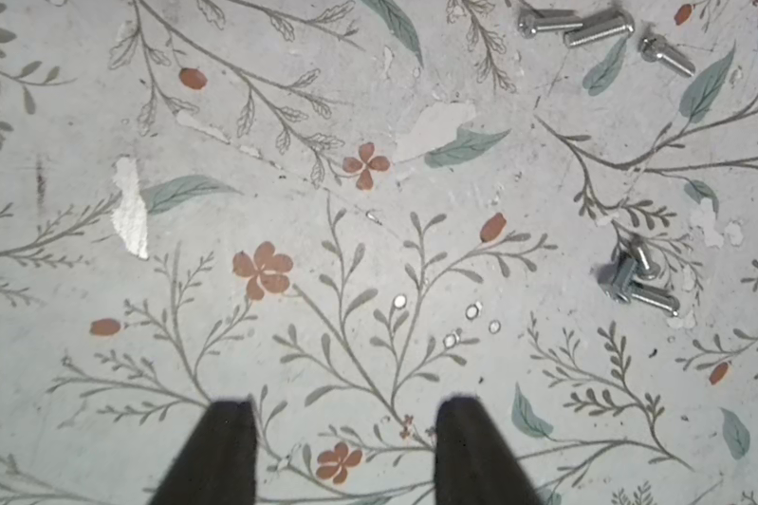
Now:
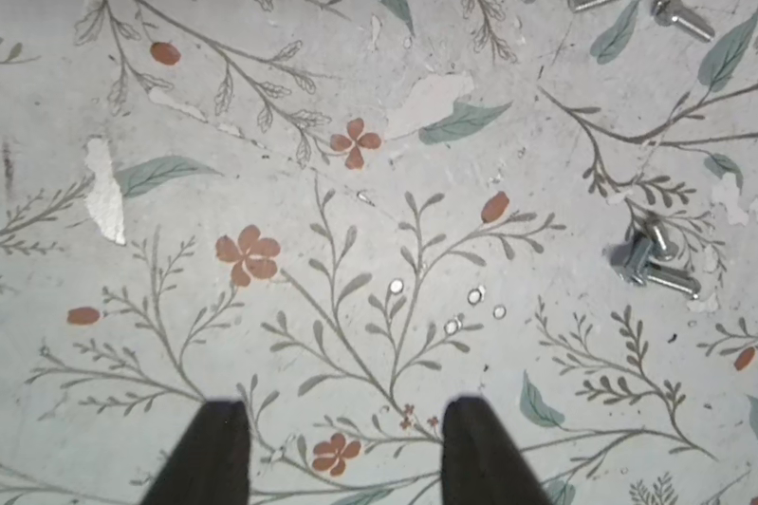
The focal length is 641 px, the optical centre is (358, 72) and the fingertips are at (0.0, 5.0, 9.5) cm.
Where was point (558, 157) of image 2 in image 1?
[551, 181]
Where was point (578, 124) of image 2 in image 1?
[570, 151]
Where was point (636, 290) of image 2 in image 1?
[621, 306]
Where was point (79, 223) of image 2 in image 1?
[105, 238]
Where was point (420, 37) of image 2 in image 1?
[428, 67]
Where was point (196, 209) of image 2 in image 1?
[216, 226]
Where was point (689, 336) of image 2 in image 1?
[668, 351]
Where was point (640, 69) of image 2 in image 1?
[628, 101]
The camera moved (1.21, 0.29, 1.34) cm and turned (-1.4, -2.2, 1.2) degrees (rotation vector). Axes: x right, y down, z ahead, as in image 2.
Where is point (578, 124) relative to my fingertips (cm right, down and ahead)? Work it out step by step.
Match in image 1: (570, 151)
Lens distortion: small
Corrected for the turn = (570, 151) rotated by (1.4, 2.2, -1.2) degrees = (599, 131)
Parallax in x = 599 - 578 = 21 px
Pixels from centre = 599 - 358 = 241 px
Depth = (focal length × move right - pixels from centre × move ahead) / parallax = (641 × 1.21 - 241 × 1.34) / 21 = (775.61 - 322.94) / 21 = 452.67 / 21 = 21.6 cm
Right of the camera = (x - centre x) × depth / focal length = (578 - 358) × 21.6 / 641 = 7.4 cm
Down from the camera = (y - centre y) × depth / focal length = (124 - 72) × 21.6 / 641 = 1.8 cm
Offset = (right, down, depth) - fingertips = (7.4, 1.8, 21.6) - (0.0, 5.0, 9.5) = (7.4, -3.2, 12.1) cm
Between the fingers? no
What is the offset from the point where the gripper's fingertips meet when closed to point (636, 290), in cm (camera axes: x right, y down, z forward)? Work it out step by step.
Match in image 1: (621, 306)
Lens distortion: small
Corrected for the turn = (621, 306) rotated by (1.4, 2.2, -1.2) degrees = (653, 286)
Parallax in x = 653 - 636 = 17 px
Pixels from centre = 653 - 358 = 295 px
Depth = (focal length × move right - pixels from centre × move ahead) / parallax = (641 × 1.21 - 295 × 1.34) / 17 = (775.61 - 395.3) / 17 = 380.31 / 17 = 22.4 cm
Right of the camera ≈ 9.8 cm
Down from the camera ≈ 7.1 cm
Offset = (right, down, depth) - fingertips = (9.8, 7.1, 22.4) - (0.0, 5.0, 9.5) = (9.8, 2.1, 12.9) cm
Between the fingers? no
